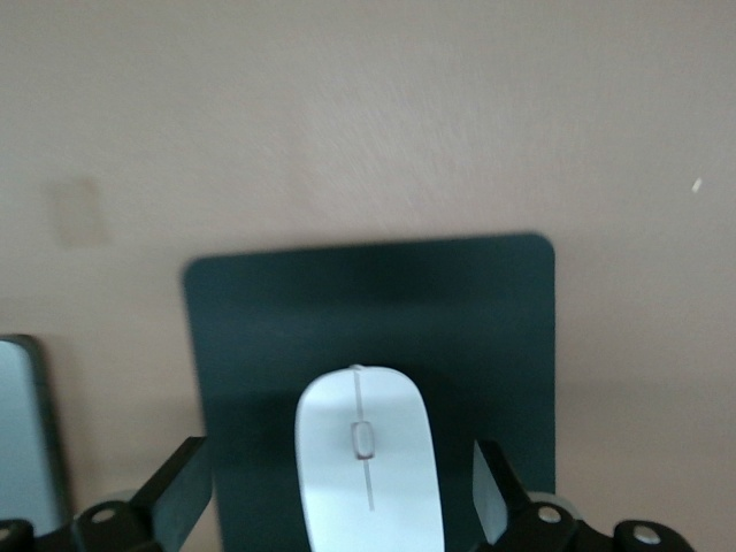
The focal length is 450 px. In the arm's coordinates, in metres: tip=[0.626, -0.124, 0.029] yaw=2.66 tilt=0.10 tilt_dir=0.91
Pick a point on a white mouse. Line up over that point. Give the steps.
White mouse: pixel (366, 461)
Going straight down, the gripper lands at: (348, 417)
Error right in the image ≈ 0.007 m
Error up in the image ≈ -0.018 m
Image right, in the arm's axes = (cos(yaw), sin(yaw)) = (cos(2.66), sin(2.66)) = (-0.886, 0.463)
Image up, in the arm's axes = (-sin(yaw), cos(yaw)) = (-0.463, -0.886)
Move = error right · image right + error up · image up = 0.007 · (-0.886, 0.463) + (-0.018) · (-0.463, -0.886) = (0.002, 0.019) m
Target = tip + move = (0.626, -0.124) + (0.002, 0.019) = (0.628, -0.105) m
Distance to move = √(0.002² + 0.019²) = 0.019 m
Lined up to begin with (within 0.02 m)? 0.019 < 0.02, so yes
